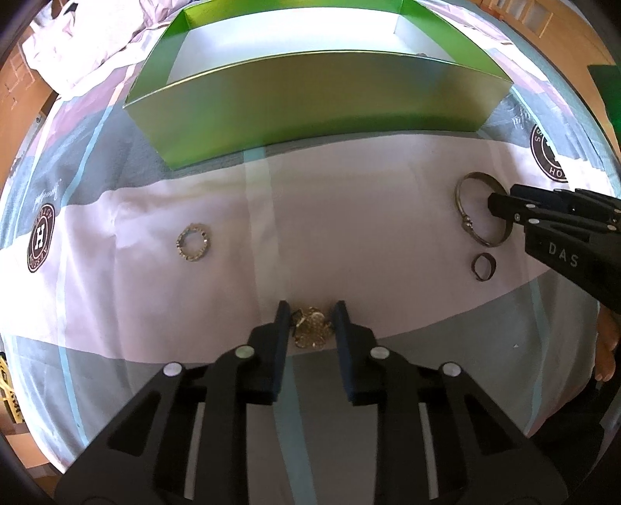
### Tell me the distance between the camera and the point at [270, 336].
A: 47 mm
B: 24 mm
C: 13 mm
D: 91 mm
D

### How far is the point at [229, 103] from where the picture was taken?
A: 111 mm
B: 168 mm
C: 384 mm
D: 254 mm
A

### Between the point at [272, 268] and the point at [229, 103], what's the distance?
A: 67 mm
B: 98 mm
B

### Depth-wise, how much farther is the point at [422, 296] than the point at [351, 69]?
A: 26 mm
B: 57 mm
A

